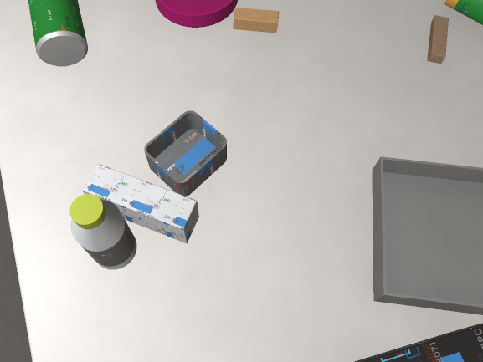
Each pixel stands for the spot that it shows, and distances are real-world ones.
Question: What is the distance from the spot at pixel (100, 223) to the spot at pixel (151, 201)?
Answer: ~8 cm.

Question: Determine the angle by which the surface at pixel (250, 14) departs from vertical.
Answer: ~90°.

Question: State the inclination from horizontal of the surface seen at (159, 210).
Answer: ~0°.

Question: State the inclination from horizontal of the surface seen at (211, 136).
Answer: ~89°.

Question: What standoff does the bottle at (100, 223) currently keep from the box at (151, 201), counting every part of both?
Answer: ~1 cm.

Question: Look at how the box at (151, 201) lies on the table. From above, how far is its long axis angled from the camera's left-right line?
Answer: ~21°.

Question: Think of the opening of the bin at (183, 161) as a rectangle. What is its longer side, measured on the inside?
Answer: ~7 cm.

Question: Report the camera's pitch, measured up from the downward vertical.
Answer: ~25°.

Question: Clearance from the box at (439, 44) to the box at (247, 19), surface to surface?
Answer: ~21 cm.

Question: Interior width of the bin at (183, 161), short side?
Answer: ~6 cm.

